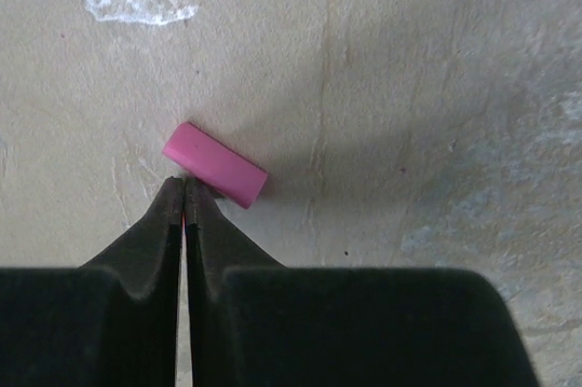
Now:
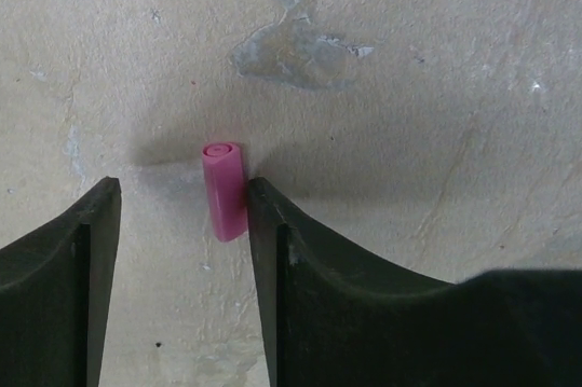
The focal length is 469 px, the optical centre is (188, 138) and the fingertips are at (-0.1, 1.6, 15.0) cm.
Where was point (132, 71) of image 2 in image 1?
[11, 35]
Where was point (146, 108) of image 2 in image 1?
[32, 69]
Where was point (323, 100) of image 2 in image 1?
[177, 32]
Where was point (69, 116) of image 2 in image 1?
out of view
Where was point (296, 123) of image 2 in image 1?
[160, 61]
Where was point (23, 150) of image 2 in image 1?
out of view
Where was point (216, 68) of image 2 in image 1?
[77, 17]
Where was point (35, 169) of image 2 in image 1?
out of view
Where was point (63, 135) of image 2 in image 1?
out of view
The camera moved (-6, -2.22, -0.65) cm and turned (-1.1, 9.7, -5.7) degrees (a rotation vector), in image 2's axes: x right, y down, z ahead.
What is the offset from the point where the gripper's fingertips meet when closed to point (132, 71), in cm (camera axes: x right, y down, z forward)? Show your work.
In image 1: (11, 35)
Lens distortion: small
Without the rotation = (11, 35) rotated by (1.1, -9.7, 5.7) degrees = (-75, -6)
Shift in x = -75 - 132 = -207 px
Pixels from centre = -75 - 188 = -263 px
Depth = (focal length · move right - pixels from centre · move ahead) / shift = (469 · (-6) - (-263) · (-0.65)) / (-207) = (-2814 - 170.95) / (-207) = -2984.95 / (-207) = 14.4 cm
Right of the camera = (x - centre x) · depth / focal length = (132 - 188) · 14.4 / 469 = -1.7 cm
Down from the camera = (y - centre y) · depth / focal length = (71 - 138) · 14.4 / 469 = -2.1 cm
From the fingertips = (right, down, depth) - fingertips = (-1.7, -2.1, 14.4) - (-0.1, 1.6, 15.0) = (-1.6, -3.7, -0.6) cm
Between the fingers? no
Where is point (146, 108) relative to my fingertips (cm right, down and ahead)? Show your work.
In image 1: (32, 69)
Lens distortion: small
Without the rotation = (32, 69) rotated by (1.1, -9.7, 5.7) degrees = (-54, 34)
Shift in x = -54 - 146 = -200 px
Pixels from centre = -54 - 188 = -242 px
Depth = (focal length · move right - pixels from centre · move ahead) / shift = (469 · (-6) - (-242) · (-0.65)) / (-200) = (-2814 - 157.3) / (-200) = -2971.3 / (-200) = 14.9 cm
Right of the camera = (x - centre x) · depth / focal length = (146 - 188) · 14.9 / 469 = -1.3 cm
Down from the camera = (y - centre y) · depth / focal length = (108 - 138) · 14.9 / 469 = -1.0 cm
From the fingertips = (right, down, depth) - fingertips = (-1.3, -1.0, 14.9) - (-0.1, 1.6, 15.0) = (-1.2, -2.6, -0.1) cm
Between the fingers? no
